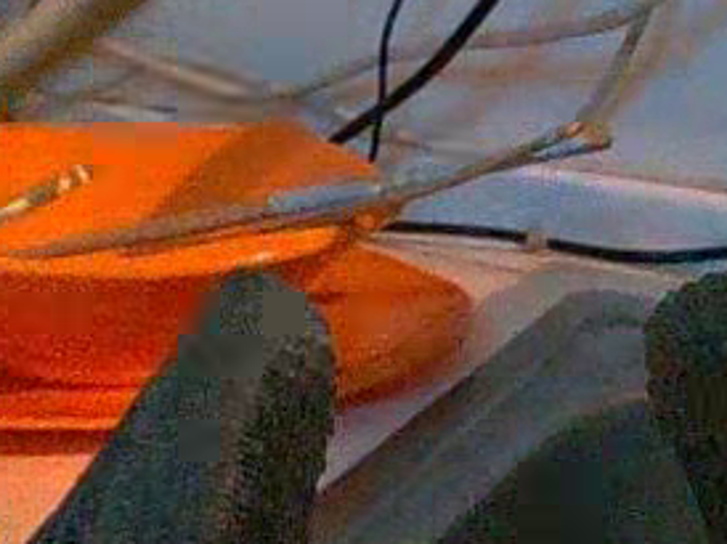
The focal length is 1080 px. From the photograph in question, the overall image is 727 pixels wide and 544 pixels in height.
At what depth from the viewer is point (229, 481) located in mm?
71

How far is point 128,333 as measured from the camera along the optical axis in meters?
0.294

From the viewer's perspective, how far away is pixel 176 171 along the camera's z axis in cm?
42.5

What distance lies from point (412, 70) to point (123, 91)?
0.191 metres

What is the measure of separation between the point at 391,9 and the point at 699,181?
0.534 feet

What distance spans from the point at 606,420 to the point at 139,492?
28.9 centimetres

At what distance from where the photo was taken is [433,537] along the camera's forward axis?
0.886 feet

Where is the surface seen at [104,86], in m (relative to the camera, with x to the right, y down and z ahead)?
(-0.146, -0.105, 0.611)

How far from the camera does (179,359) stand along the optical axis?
0.287ft

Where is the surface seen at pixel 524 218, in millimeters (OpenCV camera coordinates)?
(74, -24, 492)

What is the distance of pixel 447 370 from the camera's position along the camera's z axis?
1.187ft

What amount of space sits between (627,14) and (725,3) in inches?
1.74

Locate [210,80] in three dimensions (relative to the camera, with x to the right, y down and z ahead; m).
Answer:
(-0.080, -0.100, 0.566)

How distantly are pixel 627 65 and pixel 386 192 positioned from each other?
0.174 m

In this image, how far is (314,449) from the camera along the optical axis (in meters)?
0.095

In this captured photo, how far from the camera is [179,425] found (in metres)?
0.077

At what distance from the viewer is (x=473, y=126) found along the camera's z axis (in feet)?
1.638

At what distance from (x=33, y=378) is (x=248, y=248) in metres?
0.081
